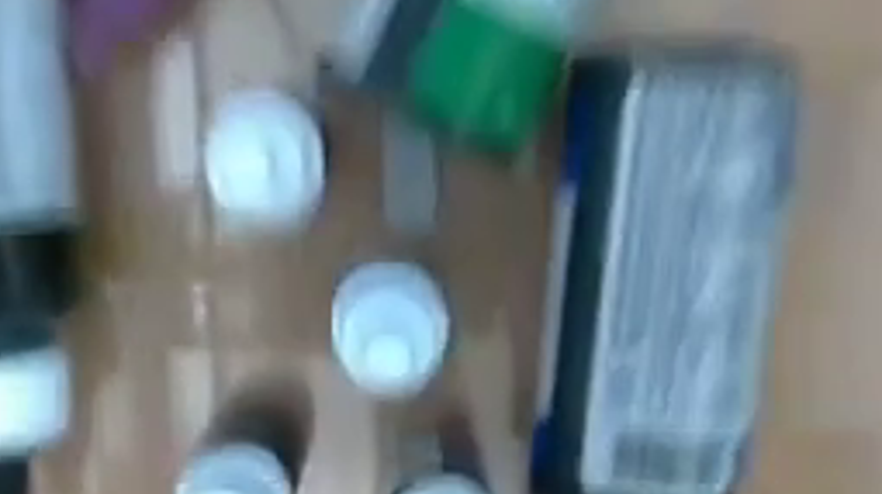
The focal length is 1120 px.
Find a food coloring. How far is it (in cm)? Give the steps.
Pixel: (396, 333)
Opposite edges: (390, 264), (390, 395)
Apparent size = 395 - 264 = 131 px
True size ≈ 2.1 cm
Distance from the camera = focal length × true size / apparent size = 1120 × 2.1 / 131 = 18.0 cm
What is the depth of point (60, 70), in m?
0.168
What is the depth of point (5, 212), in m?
0.165
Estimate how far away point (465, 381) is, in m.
0.206
